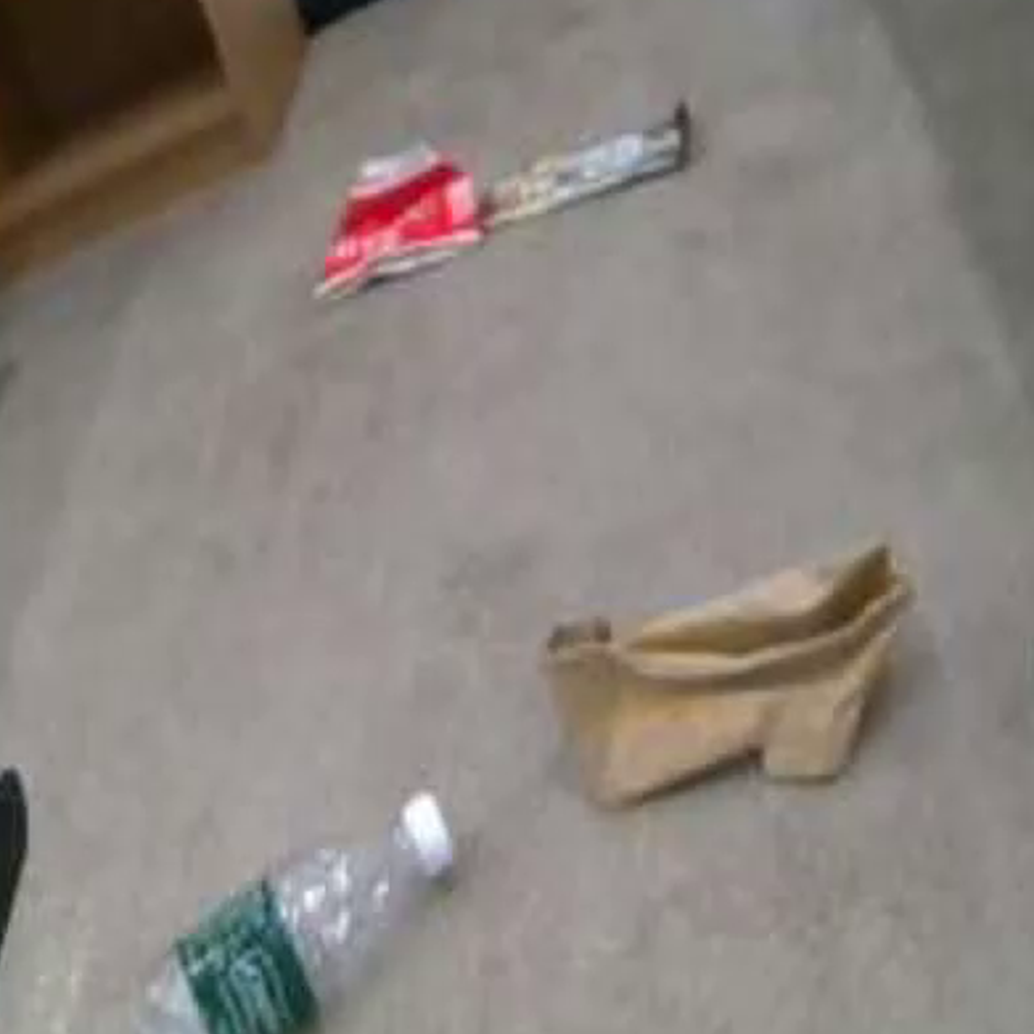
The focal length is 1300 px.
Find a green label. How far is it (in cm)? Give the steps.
Position in the image: (244, 963)
Edge pixels: (193, 1001), (299, 959)
Apparent size = √((299 − 193)² + (1001 − 959)²) = 114 px
True size ≈ 5.4 cm
Depth = focal length × true size / apparent size = 1300 × 5.4 / 114 = 61.6 cm
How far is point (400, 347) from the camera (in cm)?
110.0
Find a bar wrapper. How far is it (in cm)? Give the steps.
Position in the image: (572, 178)
Edge pixels: (487, 212), (692, 133)
Apparent size = √((692 − 487)² + (212 − 133)²) = 220 px
True size ≈ 18.9 cm
Depth = focal length × true size / apparent size = 1300 × 18.9 / 220 = 111.7 cm
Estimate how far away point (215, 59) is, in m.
1.612
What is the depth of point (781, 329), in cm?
89.6
